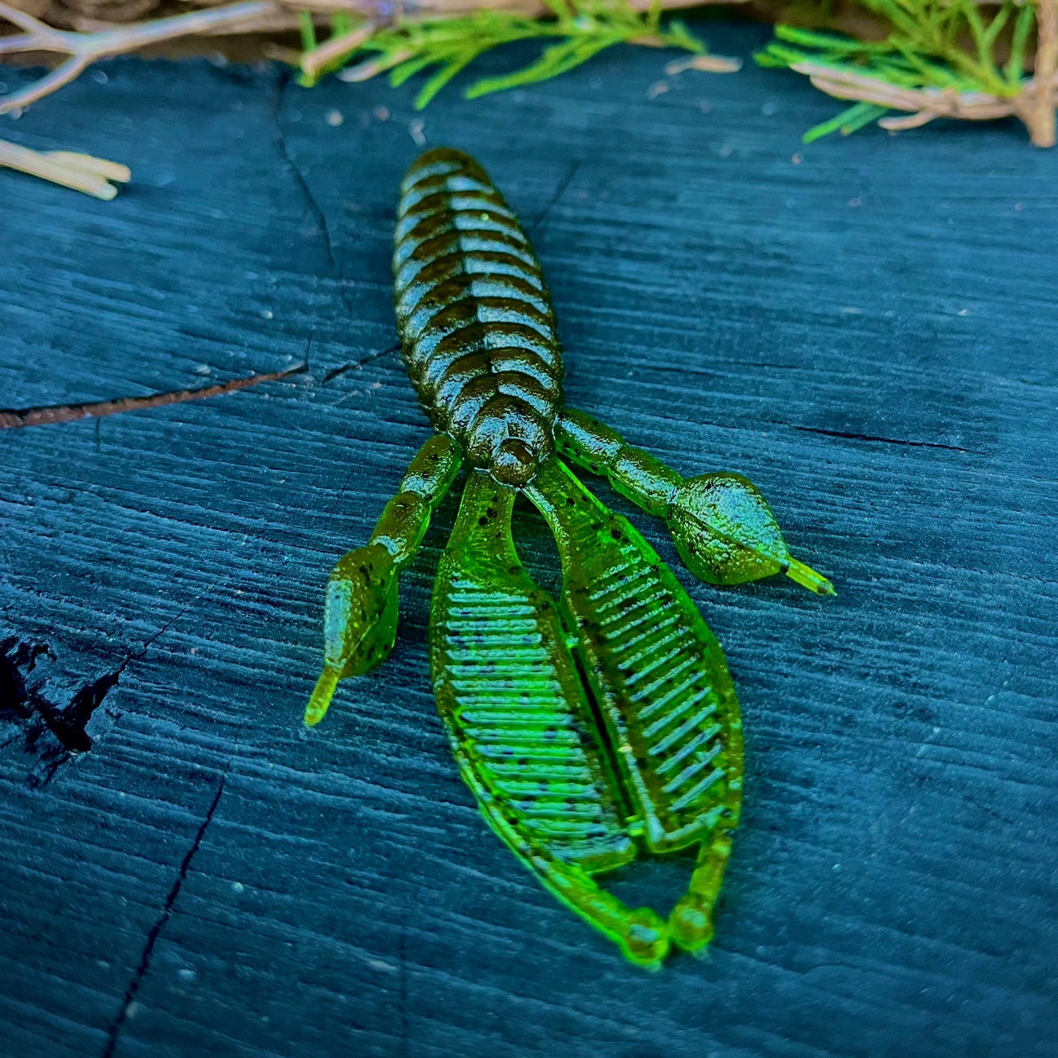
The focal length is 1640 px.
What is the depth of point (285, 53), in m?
0.266
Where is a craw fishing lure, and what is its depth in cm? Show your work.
Pixel: (620, 621)
Edge pixels: (425, 156), (664, 955)
Size in the image = √((664 - 425)² + (955 - 156)²) = 834 px
Actual size ≈ 8.7 cm
Depth = focal length · actual size / size in the image = 1640 · 8.7 / 834 = 17.1 cm
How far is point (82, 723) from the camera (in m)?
0.171
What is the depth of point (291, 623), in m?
0.178
